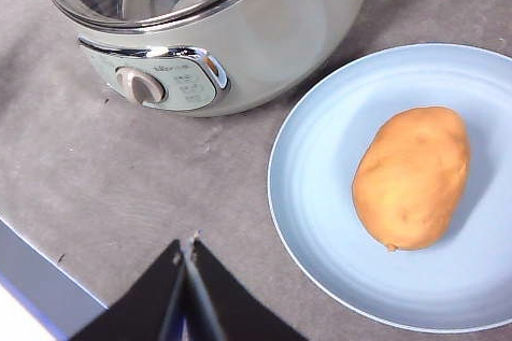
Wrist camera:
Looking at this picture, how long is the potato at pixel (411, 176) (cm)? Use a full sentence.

The physical length of the potato at pixel (411, 176) comes to roughly 9.3 centimeters.

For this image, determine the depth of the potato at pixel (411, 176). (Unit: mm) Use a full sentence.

The distance from the camera to the potato at pixel (411, 176) is 287 millimeters.

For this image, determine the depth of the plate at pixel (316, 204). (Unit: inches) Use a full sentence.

From where the picture was taken, the plate at pixel (316, 204) is about 14.1 inches away.

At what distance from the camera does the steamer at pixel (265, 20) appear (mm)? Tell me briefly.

The steamer at pixel (265, 20) sits 316 millimeters from the camera.

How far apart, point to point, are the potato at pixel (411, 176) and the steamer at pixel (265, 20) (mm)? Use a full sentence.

The straight-line distance between the potato at pixel (411, 176) and the steamer at pixel (265, 20) is 133 millimeters.

